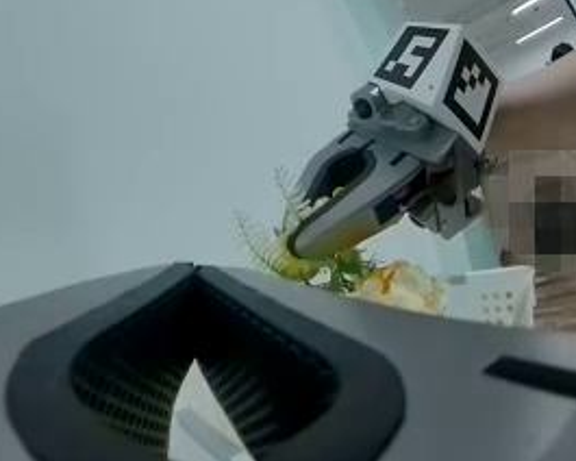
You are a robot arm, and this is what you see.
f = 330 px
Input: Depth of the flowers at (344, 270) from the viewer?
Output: Roughly 10.7 inches.
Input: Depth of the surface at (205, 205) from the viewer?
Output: Roughly 20.3 inches.
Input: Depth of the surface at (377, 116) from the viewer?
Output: Roughly 9.8 inches.
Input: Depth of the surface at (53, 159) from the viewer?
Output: Roughly 13.3 inches.
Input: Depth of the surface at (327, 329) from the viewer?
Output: Roughly 3.3 inches.
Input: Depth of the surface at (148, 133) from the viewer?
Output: Roughly 17.6 inches.
